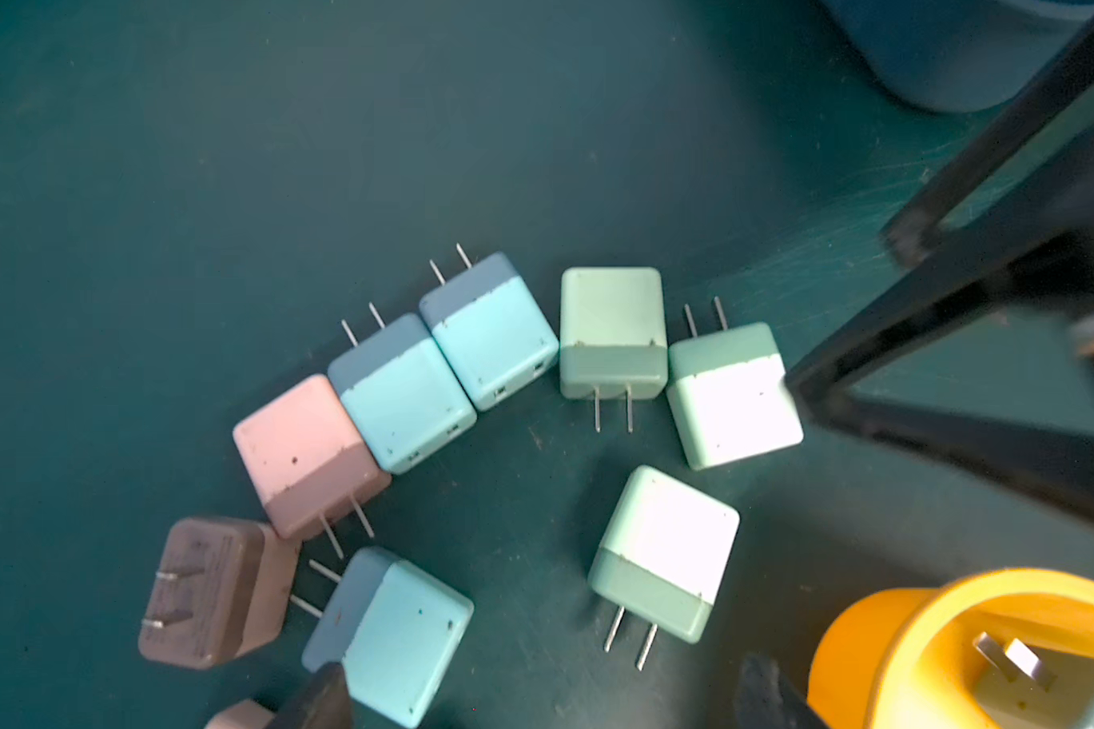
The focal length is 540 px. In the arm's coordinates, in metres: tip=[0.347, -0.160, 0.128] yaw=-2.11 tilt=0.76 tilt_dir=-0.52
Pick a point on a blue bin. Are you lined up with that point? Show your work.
Blue bin: pixel (955, 37)
Spot straight below the gripper: (552, 589)
Error right in the image: about 0.159 m
Error up in the image: about 0.191 m
Image right, in the arm's axes = (cos(yaw), sin(yaw)) = (cos(-2.11), sin(-2.11)) = (-0.513, -0.858)
Image up, in the arm's axes = (-sin(yaw), cos(yaw)) = (0.858, -0.513)
Move = error right * image right + error up * image up = 0.159 * (-0.513, -0.858) + 0.191 * (0.858, -0.513) = (0.082, -0.234) m
New position = tip + move = (0.347, -0.160) + (0.082, -0.234) = (0.429, -0.394) m
Length of the move = sqrt(0.082^2 + (-0.234)^2) = 0.248 m
Lined up (within 0.02 m)? 0.248 >= 0.02, so no
